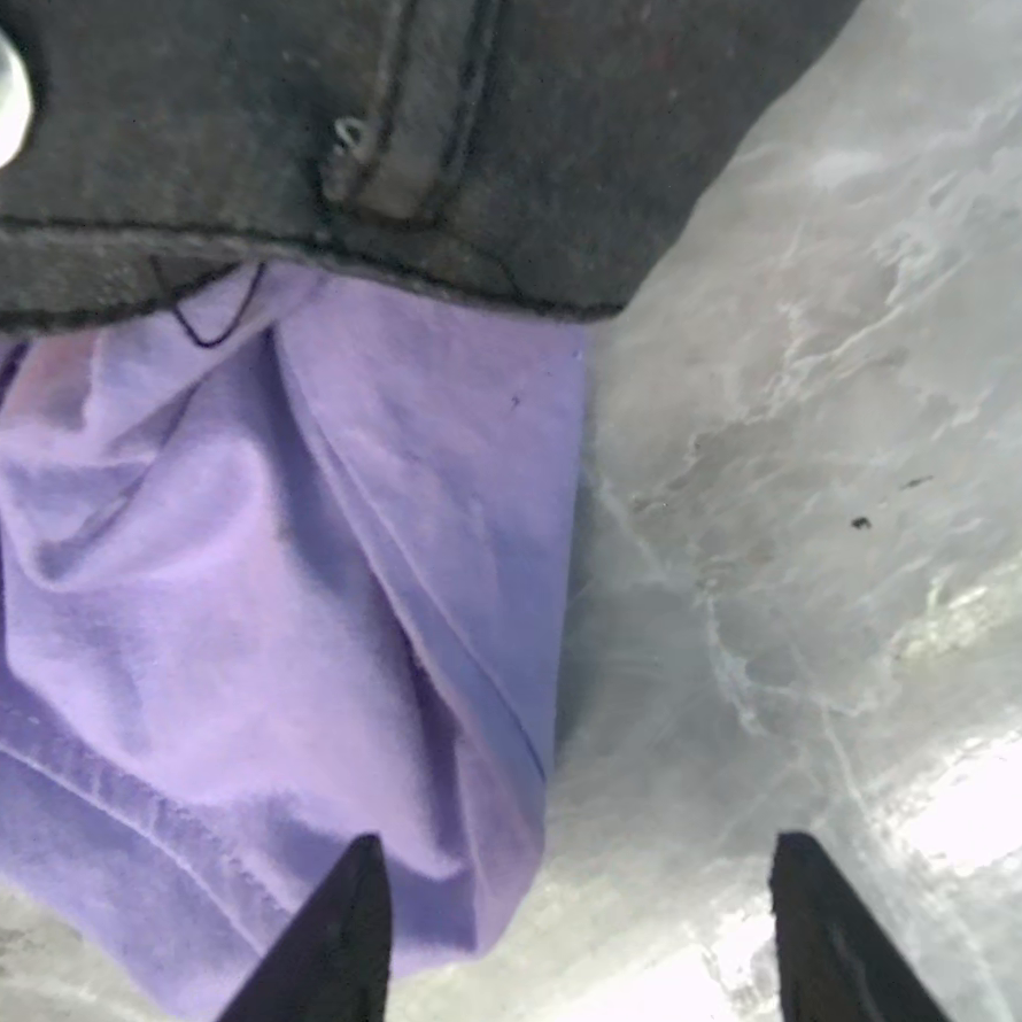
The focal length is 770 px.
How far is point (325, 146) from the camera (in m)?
0.08
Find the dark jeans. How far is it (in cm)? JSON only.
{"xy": [281, 5], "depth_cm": 7.7}
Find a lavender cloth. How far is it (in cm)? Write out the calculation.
Pixel: (172, 602)
Endpoints: (119, 963), (180, 305)
Size in pixels = sqrt((180 - 119)^2 + (963 - 305)^2) = 661 px
Real size ≈ 10.0 cm
Distance from the camera = focal length * real size / size in pixels = 770 * 10.0 / 661 = 11.6 cm
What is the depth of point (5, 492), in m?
0.11
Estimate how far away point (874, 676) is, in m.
0.12
